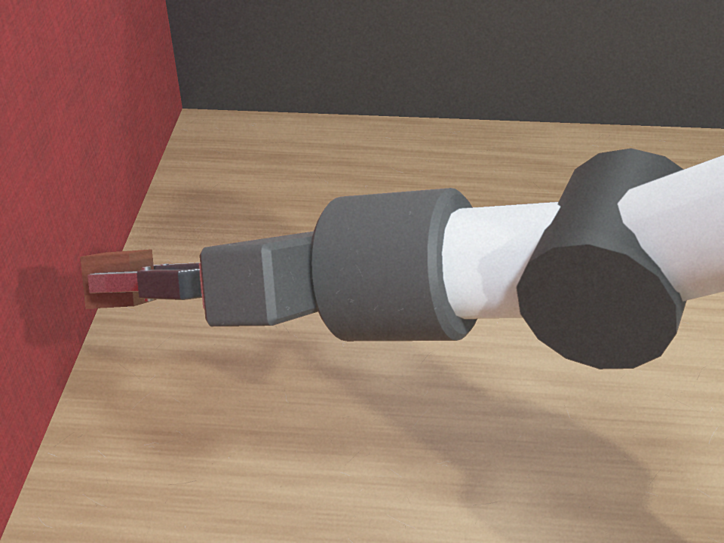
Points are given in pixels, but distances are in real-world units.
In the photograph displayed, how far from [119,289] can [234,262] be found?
0.109 m

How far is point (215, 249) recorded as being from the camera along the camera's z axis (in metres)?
0.428

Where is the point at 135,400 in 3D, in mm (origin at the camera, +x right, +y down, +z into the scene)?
(-158, 90, 679)

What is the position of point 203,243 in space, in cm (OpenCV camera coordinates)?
(-13.2, -2.3, 80.7)

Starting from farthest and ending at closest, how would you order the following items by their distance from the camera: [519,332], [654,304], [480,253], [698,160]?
[698,160] > [519,332] > [480,253] > [654,304]

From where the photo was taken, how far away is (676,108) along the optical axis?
3.001 feet

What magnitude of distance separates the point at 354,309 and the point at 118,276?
0.139 metres

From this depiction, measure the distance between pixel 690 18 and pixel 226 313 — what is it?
601 mm

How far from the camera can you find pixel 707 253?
1.175 ft

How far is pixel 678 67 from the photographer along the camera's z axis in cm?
88.7

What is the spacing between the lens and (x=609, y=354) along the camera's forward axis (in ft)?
1.335

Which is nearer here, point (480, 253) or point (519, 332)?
point (480, 253)

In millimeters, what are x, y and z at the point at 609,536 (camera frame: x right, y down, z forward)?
(151, 162, 592)

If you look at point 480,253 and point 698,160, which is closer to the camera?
point 480,253

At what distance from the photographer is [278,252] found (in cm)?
42.3

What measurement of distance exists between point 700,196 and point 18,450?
0.452 m

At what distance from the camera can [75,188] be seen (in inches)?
27.16

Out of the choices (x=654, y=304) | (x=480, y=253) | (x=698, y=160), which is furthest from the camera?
(x=698, y=160)

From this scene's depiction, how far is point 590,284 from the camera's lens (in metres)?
0.388

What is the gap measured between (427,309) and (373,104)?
1.790 feet

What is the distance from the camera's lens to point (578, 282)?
1.279 feet

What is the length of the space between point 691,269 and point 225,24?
2.068 feet
